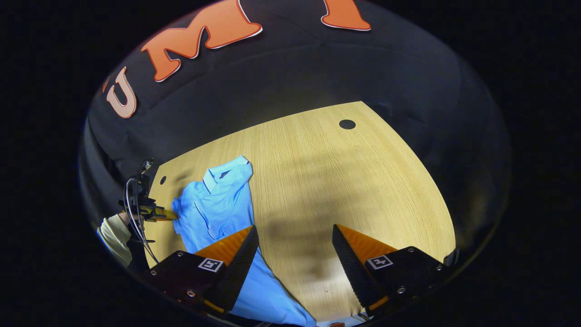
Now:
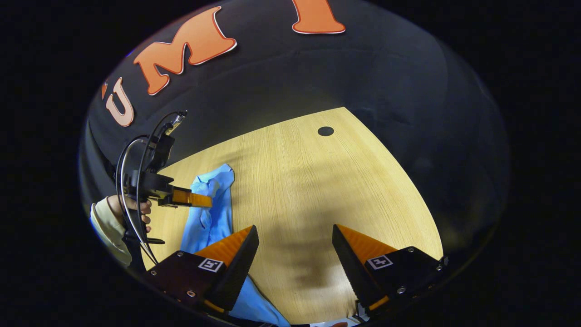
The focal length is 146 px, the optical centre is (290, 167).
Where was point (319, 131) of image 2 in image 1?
[341, 124]
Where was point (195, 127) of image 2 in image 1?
[206, 116]
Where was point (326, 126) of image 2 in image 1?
[347, 120]
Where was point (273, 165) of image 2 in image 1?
[296, 157]
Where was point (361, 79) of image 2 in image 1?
[381, 75]
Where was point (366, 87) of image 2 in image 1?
[384, 83]
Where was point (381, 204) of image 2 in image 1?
[406, 198]
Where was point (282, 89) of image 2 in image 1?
[304, 79]
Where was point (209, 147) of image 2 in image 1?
[220, 138]
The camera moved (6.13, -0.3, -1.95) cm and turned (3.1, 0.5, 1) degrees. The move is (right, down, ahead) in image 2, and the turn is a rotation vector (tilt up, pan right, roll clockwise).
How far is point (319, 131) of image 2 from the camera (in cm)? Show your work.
Same point in image 1: (341, 124)
Lens distortion: too large to triangulate
Depth by eye: about 46.2 cm
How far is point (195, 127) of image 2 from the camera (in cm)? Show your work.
Same point in image 1: (206, 116)
Lens distortion: too large to triangulate
Depth by eye: about 46.5 cm
